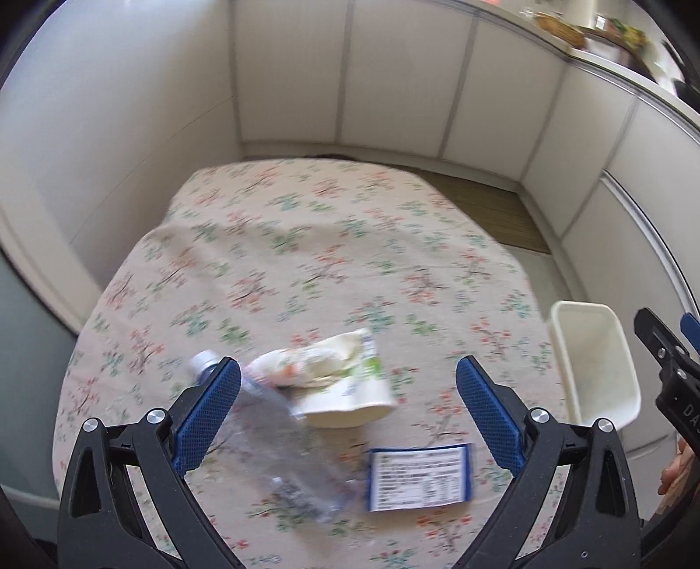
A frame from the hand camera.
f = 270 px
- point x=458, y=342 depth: 279 mm
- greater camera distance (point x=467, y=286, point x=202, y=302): Point x=467, y=286
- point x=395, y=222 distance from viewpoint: 375 mm
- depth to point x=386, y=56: 642 mm
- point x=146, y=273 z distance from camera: 295 mm
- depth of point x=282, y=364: 208 mm
